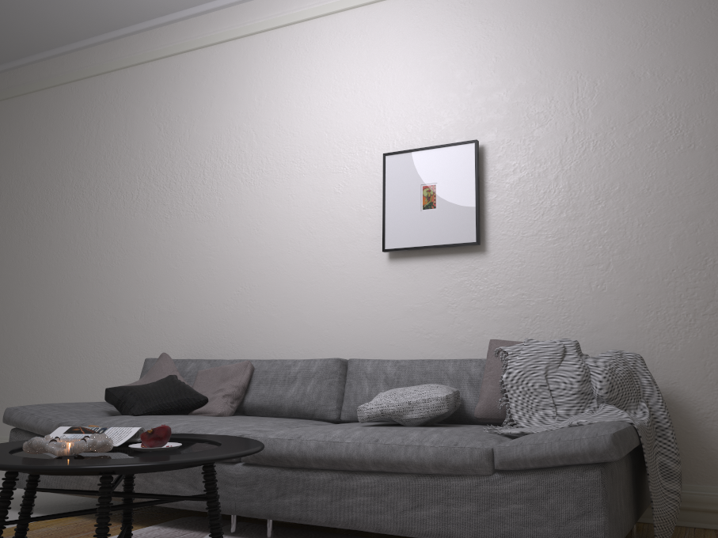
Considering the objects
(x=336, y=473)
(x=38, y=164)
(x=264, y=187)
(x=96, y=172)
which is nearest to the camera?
(x=336, y=473)

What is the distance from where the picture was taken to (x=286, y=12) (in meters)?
4.60

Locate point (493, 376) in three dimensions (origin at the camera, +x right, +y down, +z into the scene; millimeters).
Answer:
(600, 481, 3103)

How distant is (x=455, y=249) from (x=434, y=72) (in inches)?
41.3

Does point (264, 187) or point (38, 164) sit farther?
point (38, 164)

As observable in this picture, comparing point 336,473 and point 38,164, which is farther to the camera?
point 38,164

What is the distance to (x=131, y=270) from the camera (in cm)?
502

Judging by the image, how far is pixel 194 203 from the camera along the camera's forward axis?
4.81 meters

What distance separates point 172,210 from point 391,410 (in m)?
2.61

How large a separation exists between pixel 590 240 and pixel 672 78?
0.88 meters

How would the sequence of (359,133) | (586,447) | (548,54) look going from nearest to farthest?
(586,447)
(548,54)
(359,133)

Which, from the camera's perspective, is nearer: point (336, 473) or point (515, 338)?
point (336, 473)

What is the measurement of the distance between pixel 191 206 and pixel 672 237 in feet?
10.1

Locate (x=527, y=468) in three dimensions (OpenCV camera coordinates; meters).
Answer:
(0.57, 0.67, 2.34)

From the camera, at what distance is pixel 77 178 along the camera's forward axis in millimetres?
5438

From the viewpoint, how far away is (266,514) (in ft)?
9.27

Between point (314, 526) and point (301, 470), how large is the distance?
521 millimetres

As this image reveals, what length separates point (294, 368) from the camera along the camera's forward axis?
381cm

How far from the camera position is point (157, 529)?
10.1 ft

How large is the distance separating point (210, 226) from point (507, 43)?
2.23 m

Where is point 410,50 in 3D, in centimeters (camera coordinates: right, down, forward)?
(30, -129, 410)

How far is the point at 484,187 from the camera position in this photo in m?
3.77

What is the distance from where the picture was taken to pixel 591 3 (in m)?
3.59
